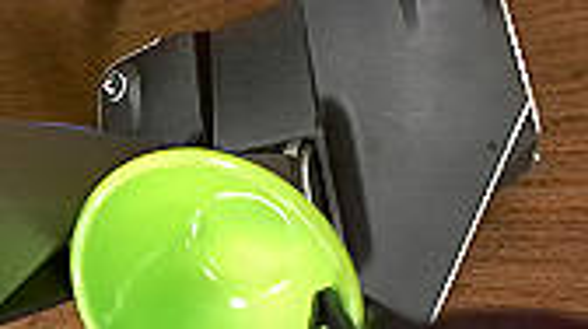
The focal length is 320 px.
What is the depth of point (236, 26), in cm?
54.4
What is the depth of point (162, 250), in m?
0.151
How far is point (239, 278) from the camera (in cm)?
16.5
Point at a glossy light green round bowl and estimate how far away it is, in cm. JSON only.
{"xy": [208, 250], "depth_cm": 16.4}
